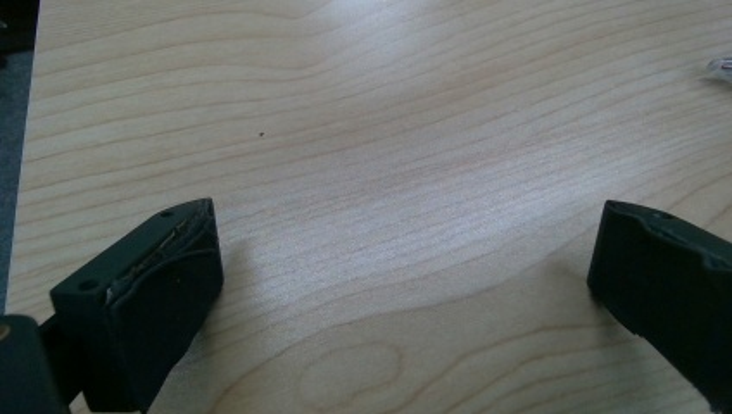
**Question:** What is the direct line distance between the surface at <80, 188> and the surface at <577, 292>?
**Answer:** 5.5 in

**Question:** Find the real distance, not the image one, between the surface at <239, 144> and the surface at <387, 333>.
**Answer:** 2.8 in

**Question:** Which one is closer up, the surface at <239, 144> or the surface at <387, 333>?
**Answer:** the surface at <387, 333>

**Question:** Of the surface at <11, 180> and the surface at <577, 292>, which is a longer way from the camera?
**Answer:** the surface at <11, 180>

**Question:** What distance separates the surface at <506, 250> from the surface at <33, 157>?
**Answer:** 5.6 in

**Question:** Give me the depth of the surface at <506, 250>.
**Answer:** 3.9 in

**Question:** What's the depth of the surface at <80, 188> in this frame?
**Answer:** 4.3 in

